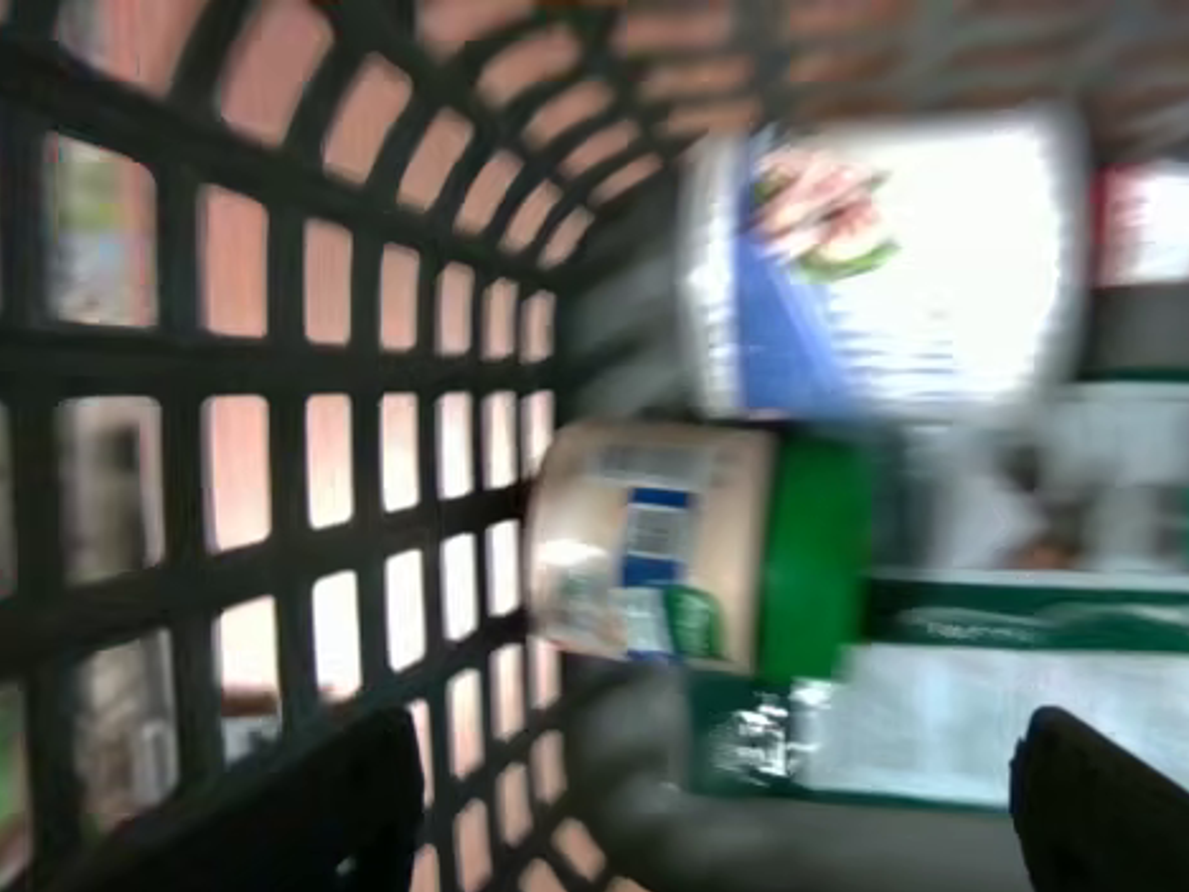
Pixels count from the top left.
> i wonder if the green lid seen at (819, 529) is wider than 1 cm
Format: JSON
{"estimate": true}
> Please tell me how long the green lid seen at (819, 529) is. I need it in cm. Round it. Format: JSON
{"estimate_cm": 6}
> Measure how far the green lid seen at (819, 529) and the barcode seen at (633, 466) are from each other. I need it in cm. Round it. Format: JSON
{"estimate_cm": 5}
